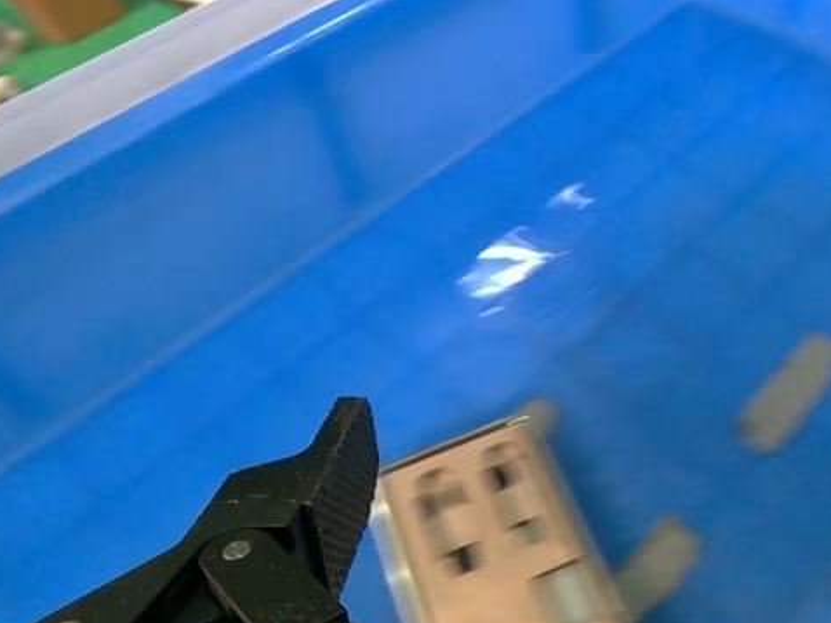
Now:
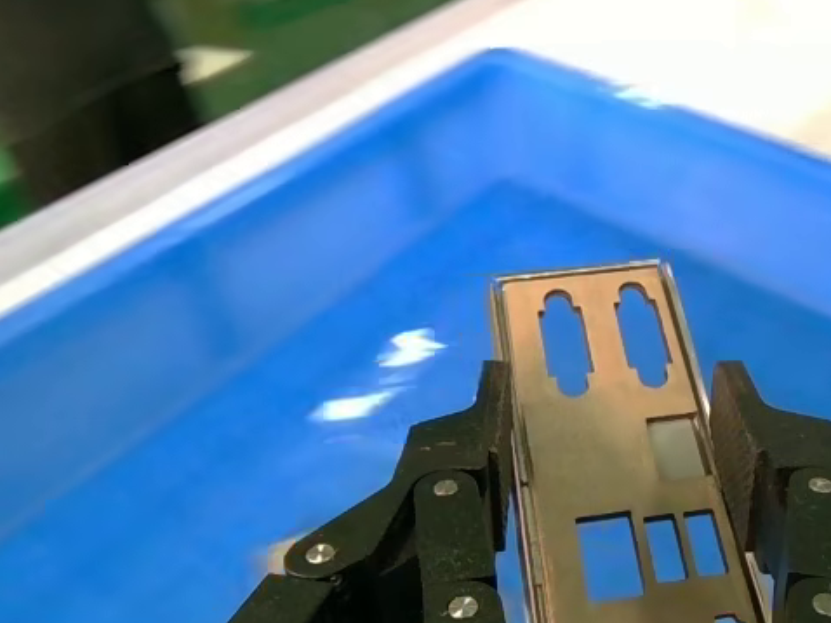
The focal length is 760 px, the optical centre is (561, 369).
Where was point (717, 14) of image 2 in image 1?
out of view
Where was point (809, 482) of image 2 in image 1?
on the gripper
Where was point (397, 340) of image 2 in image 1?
[558, 195]
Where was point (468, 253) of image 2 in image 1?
[645, 93]
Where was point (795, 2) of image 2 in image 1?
out of view
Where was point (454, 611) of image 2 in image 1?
on the gripper
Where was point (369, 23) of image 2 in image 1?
out of view
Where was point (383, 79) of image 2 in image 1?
out of view
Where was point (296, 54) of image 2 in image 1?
out of view
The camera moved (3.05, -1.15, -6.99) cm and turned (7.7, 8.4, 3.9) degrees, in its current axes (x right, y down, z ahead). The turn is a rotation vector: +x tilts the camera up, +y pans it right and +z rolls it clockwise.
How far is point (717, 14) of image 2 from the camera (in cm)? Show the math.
Match in image 1: out of view, so can't triangulate
Depth ≈ 60.0 cm
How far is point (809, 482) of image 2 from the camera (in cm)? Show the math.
Match in image 1: it moves with the camera, so can't triangulate
Depth ≈ 11.9 cm
